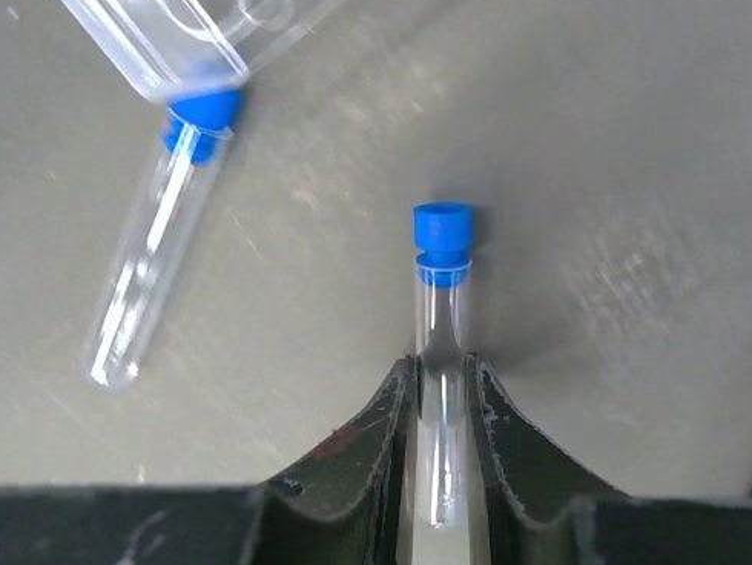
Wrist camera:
Prompt: in this photo, which way does the test tube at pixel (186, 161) have to slide to end up at the blue cap at pixel (441, 223): right or left?
Response: right

Prompt: Would the test tube be too wide to fit between fingers spread 30 mm apart?
Response: nope

Prompt: if the fingers only open to 30 mm, is the blue cap at pixel (441, 223) too wide for them?
Response: nope

